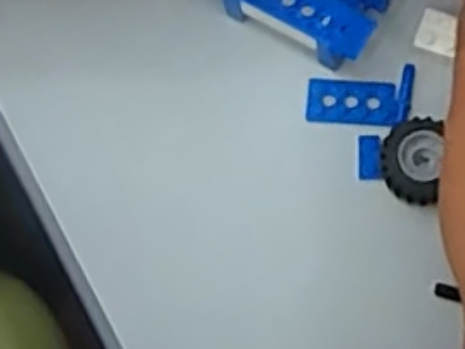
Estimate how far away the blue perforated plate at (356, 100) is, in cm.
35.5
